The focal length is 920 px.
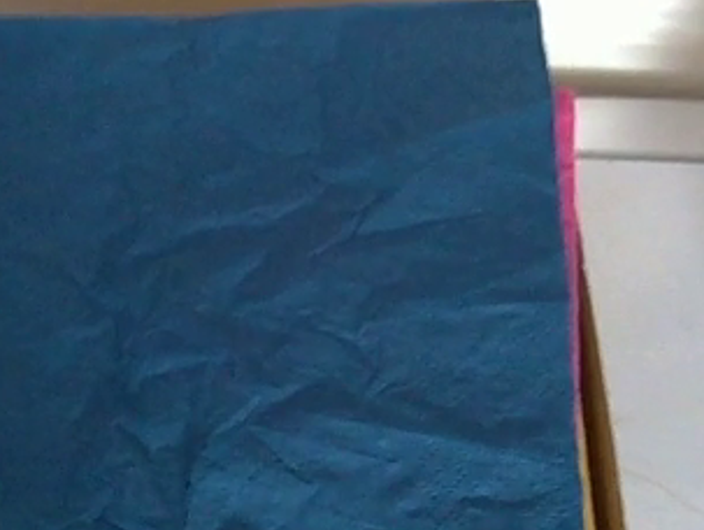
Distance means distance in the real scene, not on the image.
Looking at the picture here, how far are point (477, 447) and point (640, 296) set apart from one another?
10.5 centimetres

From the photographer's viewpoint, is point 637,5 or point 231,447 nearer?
point 231,447

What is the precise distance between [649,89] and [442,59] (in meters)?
0.11

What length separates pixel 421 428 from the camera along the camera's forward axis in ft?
0.66

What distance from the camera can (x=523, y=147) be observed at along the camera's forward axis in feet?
0.71

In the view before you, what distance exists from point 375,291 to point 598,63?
14.0cm

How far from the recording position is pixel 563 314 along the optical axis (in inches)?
8.16

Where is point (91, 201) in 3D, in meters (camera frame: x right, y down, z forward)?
(-0.063, -0.015, 0.220)

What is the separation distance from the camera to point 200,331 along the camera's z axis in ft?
0.69

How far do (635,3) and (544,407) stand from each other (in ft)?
0.45

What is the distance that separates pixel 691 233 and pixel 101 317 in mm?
181

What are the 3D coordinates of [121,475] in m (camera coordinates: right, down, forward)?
(-0.051, 0.047, 0.199)

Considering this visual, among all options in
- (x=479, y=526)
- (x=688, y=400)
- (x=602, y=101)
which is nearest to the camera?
(x=479, y=526)

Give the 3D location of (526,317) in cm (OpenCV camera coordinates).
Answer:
(3.9, 1.2, 20.7)

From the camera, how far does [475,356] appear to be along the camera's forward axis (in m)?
0.20

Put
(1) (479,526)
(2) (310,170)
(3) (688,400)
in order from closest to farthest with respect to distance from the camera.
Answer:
(1) (479,526) → (2) (310,170) → (3) (688,400)

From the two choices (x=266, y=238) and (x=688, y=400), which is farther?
(x=688, y=400)

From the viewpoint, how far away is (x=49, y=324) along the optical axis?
210 mm

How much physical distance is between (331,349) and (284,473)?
0.096 feet

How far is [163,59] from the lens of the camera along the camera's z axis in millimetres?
234

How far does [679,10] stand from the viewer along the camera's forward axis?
27.6 cm

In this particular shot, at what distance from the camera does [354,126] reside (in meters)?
0.22

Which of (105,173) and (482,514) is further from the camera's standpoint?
(105,173)
